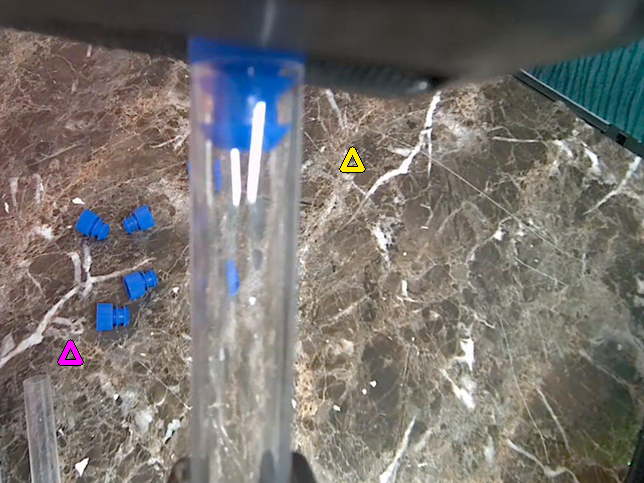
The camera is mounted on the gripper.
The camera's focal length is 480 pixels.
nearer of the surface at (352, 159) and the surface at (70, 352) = surface at (70, 352)
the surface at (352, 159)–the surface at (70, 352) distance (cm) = 25.3
